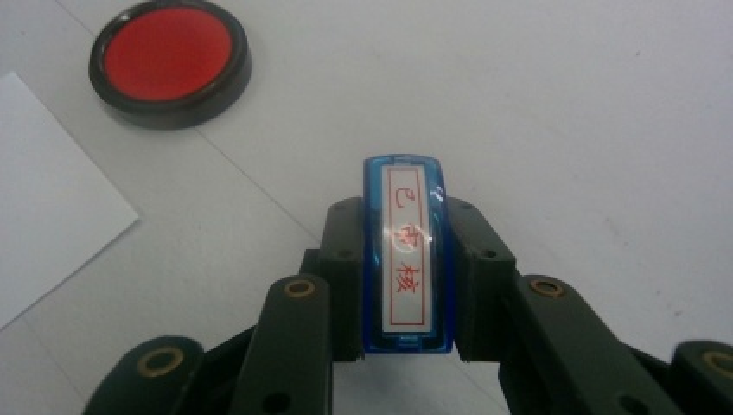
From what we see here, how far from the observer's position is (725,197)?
0.16 m

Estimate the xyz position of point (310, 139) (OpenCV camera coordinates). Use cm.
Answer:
(-2.4, -3.0, 16.5)

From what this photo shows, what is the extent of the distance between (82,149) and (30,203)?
29 mm

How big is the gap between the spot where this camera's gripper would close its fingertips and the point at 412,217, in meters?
0.02

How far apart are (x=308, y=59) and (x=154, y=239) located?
107mm

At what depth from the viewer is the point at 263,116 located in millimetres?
169

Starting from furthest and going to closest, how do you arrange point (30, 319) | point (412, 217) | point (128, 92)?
point (128, 92) > point (30, 319) > point (412, 217)

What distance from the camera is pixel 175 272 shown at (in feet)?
0.46

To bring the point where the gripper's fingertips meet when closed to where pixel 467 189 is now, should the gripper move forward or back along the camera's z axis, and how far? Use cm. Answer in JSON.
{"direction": "forward", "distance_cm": 4.5}

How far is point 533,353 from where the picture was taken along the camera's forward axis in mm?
60

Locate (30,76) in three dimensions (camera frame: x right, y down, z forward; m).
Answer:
(-0.158, -0.061, 0.175)

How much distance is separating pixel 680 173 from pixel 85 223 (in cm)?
24.9

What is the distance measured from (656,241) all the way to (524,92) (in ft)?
0.28

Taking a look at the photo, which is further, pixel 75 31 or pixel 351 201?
pixel 75 31

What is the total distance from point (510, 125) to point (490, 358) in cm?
12.1

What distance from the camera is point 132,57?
0.17m

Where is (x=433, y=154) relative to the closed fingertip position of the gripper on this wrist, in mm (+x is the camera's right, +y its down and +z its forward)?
(20, -29, 51)

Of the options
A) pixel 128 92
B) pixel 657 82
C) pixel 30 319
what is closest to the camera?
pixel 30 319

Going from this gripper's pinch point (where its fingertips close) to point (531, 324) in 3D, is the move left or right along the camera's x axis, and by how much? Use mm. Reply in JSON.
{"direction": "right", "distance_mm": 19}

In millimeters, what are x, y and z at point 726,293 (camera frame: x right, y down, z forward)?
(138, 33, 143)

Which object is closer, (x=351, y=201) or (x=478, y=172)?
(x=351, y=201)

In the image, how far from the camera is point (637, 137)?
0.555ft

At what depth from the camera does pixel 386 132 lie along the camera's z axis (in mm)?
167

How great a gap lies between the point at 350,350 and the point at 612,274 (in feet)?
0.39

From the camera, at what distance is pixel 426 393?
12.7 centimetres

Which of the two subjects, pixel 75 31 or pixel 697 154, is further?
pixel 75 31

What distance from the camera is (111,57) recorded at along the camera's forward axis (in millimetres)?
165
